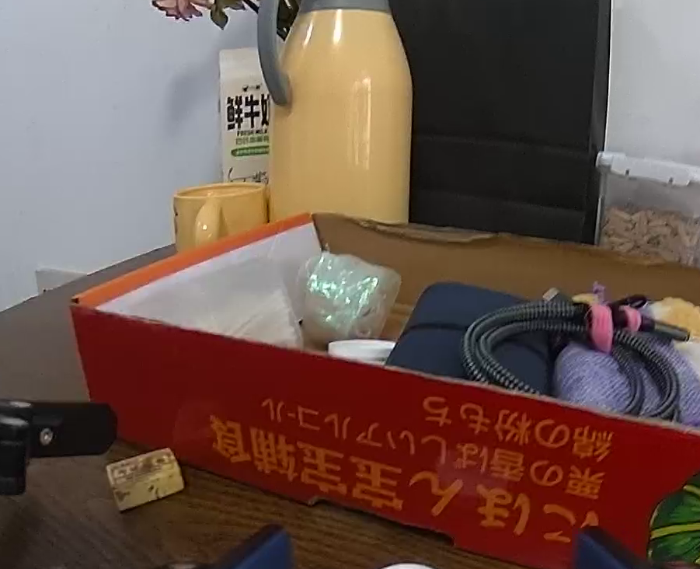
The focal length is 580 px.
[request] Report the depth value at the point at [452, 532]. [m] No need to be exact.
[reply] 0.19
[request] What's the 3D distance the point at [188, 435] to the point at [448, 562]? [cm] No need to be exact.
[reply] 12
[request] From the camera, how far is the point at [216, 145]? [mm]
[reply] 915
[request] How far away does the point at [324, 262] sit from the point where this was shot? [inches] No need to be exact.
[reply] 14
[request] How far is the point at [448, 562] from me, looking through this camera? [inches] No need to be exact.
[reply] 7
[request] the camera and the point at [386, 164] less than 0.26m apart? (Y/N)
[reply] N
